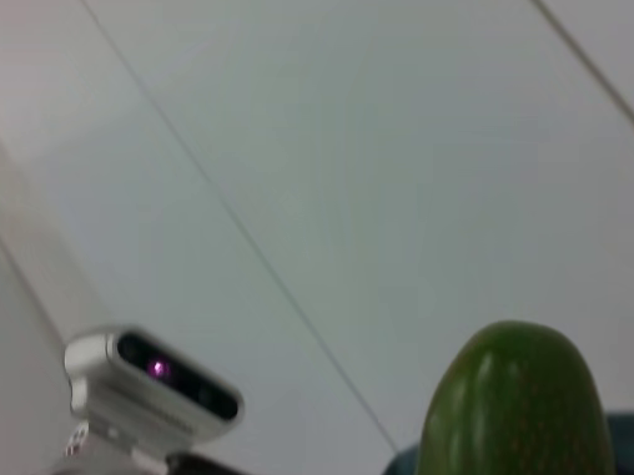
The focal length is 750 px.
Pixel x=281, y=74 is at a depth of 55.4 centimeters.
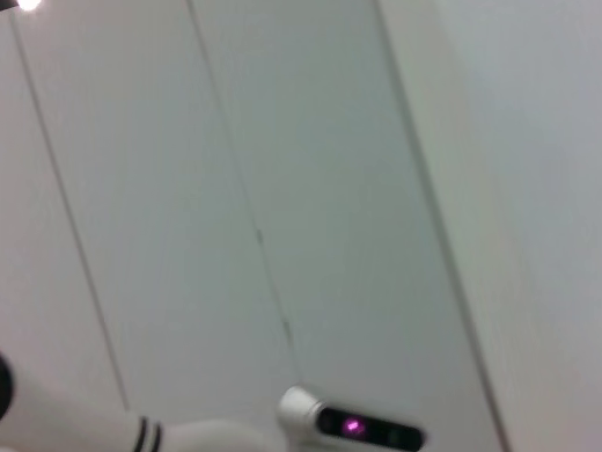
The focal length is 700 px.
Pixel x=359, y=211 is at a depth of 140.6 centimeters.
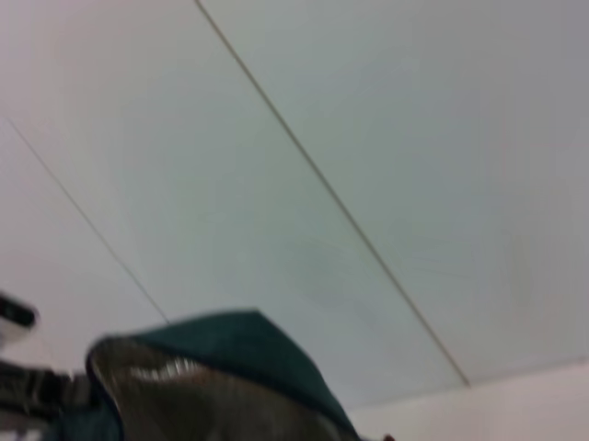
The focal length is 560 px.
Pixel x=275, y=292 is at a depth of 57.7 centimeters.
